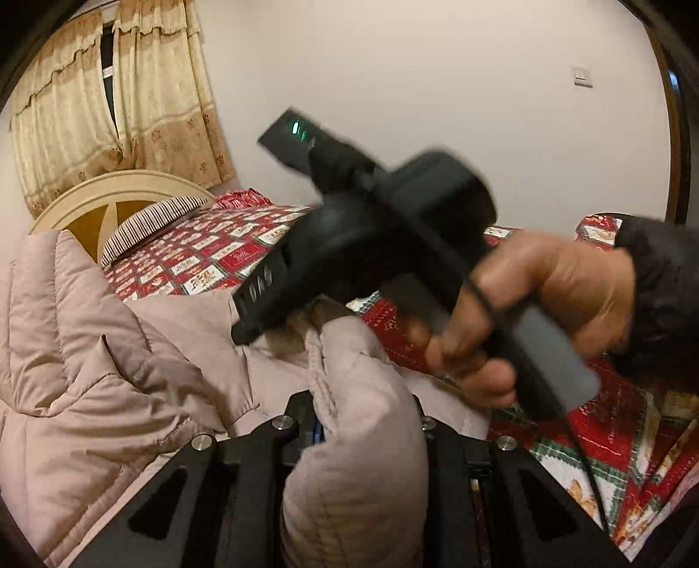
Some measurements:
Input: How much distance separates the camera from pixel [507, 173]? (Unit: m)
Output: 0.942
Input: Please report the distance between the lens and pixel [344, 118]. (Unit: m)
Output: 1.290
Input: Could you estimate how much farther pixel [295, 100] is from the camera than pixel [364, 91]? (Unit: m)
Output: 0.288
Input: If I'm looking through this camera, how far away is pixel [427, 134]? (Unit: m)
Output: 1.071
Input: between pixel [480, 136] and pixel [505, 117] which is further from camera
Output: pixel [480, 136]
